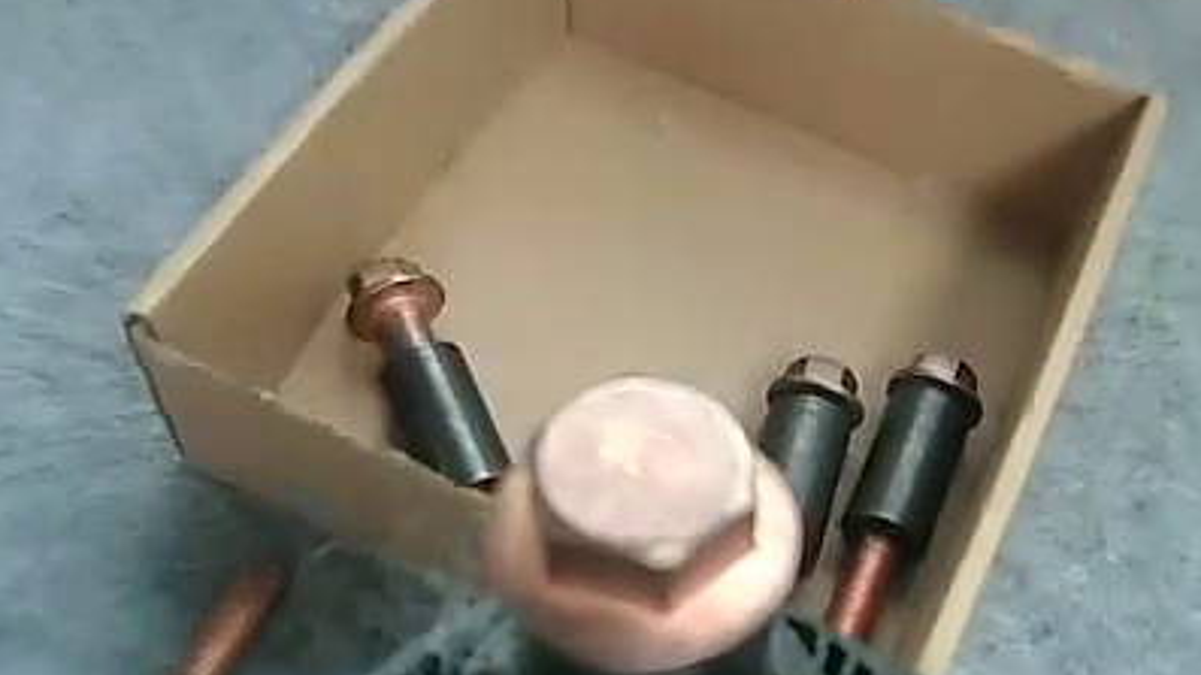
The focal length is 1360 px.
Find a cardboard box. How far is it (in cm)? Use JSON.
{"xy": [679, 152], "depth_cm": 33.6}
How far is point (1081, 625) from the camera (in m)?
0.278
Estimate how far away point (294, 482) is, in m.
0.255
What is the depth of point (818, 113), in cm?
33.9
